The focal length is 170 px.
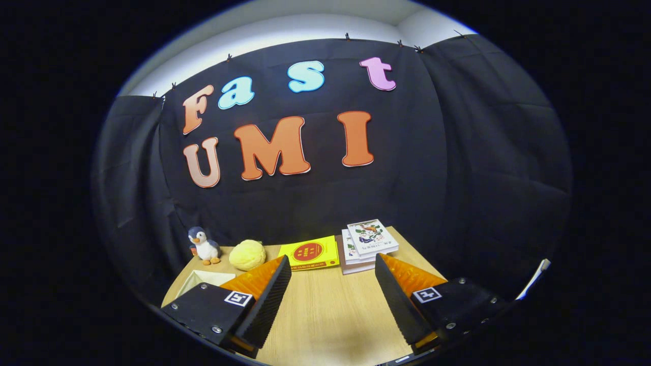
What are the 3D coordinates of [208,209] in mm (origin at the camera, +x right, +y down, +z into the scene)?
(-755, 142, 821)

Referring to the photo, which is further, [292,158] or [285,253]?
[292,158]

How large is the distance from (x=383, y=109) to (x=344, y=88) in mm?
239

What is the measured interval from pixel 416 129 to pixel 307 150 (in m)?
0.60

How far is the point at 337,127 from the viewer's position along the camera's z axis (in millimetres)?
760

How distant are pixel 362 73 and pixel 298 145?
1.906 feet

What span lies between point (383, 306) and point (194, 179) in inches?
45.94

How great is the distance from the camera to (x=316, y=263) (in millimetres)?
564

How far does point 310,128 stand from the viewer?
29.66 inches

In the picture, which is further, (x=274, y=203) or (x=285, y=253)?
(x=274, y=203)

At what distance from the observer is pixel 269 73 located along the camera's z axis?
64.9 cm

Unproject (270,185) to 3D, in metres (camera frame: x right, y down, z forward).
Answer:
(-0.308, -0.022, 0.810)

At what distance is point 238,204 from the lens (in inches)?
32.39

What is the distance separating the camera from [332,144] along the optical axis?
781 mm

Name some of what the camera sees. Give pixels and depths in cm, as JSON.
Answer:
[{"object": "light wooden table", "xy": [326, 310], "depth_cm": 37.5}, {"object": "yellow round plush", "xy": [247, 254], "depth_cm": 57.2}, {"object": "small penguin plush", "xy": [204, 245], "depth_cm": 58.8}, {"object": "yellow book", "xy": [310, 252], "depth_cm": 63.0}]

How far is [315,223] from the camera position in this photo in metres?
0.87

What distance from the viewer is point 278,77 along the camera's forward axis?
661 mm
